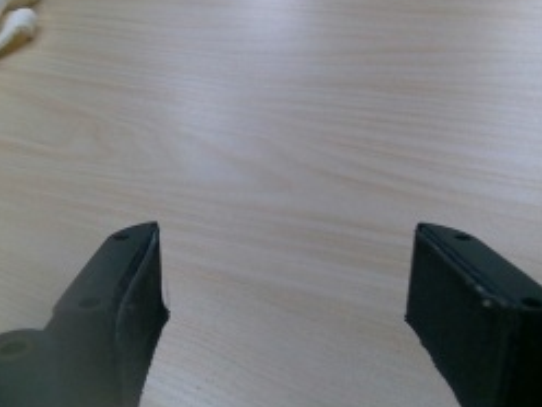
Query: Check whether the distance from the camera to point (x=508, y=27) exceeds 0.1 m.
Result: Yes.
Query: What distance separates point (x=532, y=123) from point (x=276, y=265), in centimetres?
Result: 13.5 cm.
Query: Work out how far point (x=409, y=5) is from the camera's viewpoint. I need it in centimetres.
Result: 31.4 cm.
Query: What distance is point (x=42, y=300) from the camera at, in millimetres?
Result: 173 mm.
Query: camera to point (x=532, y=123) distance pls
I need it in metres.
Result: 0.219 m.
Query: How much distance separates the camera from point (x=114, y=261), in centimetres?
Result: 8.4 cm.
